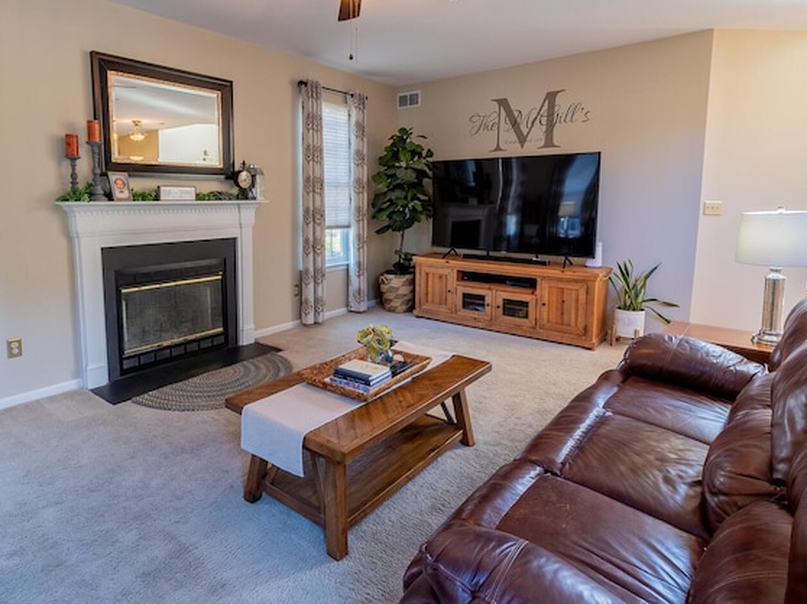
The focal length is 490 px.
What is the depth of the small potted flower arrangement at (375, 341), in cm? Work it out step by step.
Endpoints: (378, 324), (378, 362)
True span: about 18.5 cm
Span in the image = 362 - 324 = 38 px
Depth = focal length * true span / span in the image = 490 * 18.5 / 38 = 238.6 cm
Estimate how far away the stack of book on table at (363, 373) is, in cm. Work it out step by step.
Endpoints: (335, 367), (389, 380)
True span: about 24.5 cm
Span in the image = sqrt((389 - 335)^2 + (380 - 367)^2) = 56 px
Depth = focal length * true span / span in the image = 490 * 24.5 / 56 = 214.4 cm
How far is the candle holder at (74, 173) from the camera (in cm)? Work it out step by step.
Endpoints: (74, 157), (73, 193)
True span: about 24.0 cm
Span in the image = sqrt((74 - 73)^2 + (193 - 157)^2) = 36 px
Depth = focal length * true span / span in the image = 490 * 24.0 / 36 = 326.7 cm
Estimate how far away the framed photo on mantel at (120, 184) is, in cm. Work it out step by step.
Endpoints: (117, 171), (121, 201)
True span: about 20.9 cm
Span in the image = sqrt((121 - 117)^2 + (201 - 171)^2) = 30 px
Depth = focal length * true span / span in the image = 490 * 20.9 / 30 = 341.4 cm
